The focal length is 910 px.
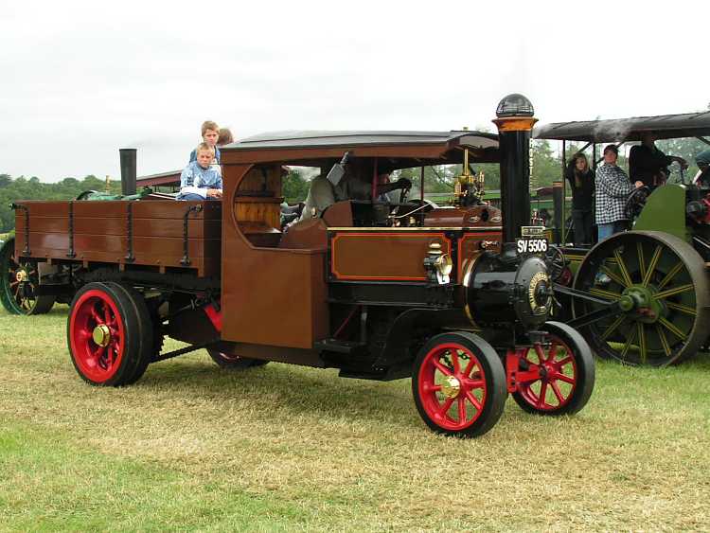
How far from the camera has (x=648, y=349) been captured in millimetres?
7281

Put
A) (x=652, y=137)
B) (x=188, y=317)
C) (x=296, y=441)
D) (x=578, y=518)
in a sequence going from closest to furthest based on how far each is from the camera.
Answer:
(x=578, y=518) → (x=296, y=441) → (x=188, y=317) → (x=652, y=137)

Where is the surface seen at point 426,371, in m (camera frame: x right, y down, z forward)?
(0.39, 0.58, 5.00)

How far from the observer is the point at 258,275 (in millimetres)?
5570

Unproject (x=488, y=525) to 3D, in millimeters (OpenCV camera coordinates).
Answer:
(534, 1034, 3613)

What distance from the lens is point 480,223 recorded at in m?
5.14

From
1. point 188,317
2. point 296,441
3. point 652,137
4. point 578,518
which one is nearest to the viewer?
point 578,518

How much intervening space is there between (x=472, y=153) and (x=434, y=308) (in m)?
1.02

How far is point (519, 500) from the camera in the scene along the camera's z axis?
12.8 feet

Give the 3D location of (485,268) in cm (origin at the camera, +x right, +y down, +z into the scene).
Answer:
(72, 1, 501)

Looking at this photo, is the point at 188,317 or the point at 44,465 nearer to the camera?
the point at 44,465

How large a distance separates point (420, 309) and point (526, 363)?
0.78 meters

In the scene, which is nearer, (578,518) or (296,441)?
(578,518)

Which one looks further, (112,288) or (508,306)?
(112,288)

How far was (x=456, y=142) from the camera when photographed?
4871 mm

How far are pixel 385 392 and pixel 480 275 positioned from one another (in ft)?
5.05

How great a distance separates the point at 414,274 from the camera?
5086 mm

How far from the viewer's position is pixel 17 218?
23.4 feet

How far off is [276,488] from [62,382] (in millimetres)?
2944

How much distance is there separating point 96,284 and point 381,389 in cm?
217

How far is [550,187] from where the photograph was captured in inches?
797

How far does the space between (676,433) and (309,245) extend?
2405mm

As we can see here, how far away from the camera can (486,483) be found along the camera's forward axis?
414 cm
